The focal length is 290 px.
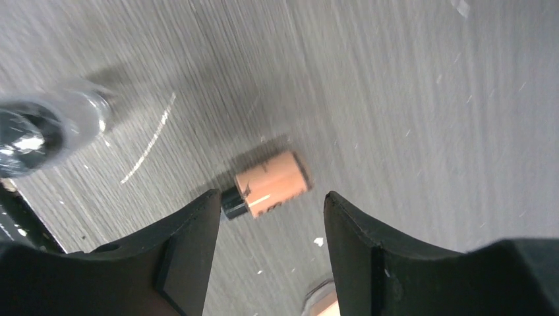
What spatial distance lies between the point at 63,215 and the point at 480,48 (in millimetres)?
376

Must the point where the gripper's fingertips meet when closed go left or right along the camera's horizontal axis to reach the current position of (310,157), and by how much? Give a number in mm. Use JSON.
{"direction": "right", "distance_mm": 33}

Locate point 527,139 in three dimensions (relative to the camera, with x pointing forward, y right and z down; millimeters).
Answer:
(304, 271, -24)

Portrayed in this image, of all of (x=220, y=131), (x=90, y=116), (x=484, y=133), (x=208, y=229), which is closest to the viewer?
(x=208, y=229)

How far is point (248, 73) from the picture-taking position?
213 millimetres

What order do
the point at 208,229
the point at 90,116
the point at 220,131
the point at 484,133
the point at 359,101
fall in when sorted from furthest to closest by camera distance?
the point at 484,133
the point at 359,101
the point at 220,131
the point at 90,116
the point at 208,229

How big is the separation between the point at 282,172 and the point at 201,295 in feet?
0.36

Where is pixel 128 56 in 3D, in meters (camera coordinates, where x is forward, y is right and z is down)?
(0.191, -0.100, -0.071)

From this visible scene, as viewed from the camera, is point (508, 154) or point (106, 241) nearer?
point (106, 241)

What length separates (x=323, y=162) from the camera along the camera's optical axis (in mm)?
251

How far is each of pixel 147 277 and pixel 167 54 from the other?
6.73 inches

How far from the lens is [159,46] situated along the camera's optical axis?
0.19 m

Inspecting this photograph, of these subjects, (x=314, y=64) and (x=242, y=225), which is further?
(x=242, y=225)

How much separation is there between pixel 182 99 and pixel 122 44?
0.05 m

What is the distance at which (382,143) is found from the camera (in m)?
0.26

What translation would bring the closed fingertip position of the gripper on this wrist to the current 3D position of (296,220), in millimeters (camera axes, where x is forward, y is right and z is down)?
(112, 22, 36)

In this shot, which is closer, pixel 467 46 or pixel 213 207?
pixel 213 207

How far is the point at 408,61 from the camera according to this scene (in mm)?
243

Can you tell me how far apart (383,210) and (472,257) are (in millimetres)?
257

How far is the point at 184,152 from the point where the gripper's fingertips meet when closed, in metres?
0.10

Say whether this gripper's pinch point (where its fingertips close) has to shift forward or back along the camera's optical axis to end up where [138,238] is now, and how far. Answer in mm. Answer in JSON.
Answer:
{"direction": "back", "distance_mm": 67}

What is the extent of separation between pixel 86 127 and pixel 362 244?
15.1cm

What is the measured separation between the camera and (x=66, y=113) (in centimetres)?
13.5

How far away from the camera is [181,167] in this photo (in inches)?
8.71

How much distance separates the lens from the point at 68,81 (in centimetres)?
18.7

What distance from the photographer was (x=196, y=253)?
10.5 cm

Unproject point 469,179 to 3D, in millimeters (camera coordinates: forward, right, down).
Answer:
(300, 205, 19)
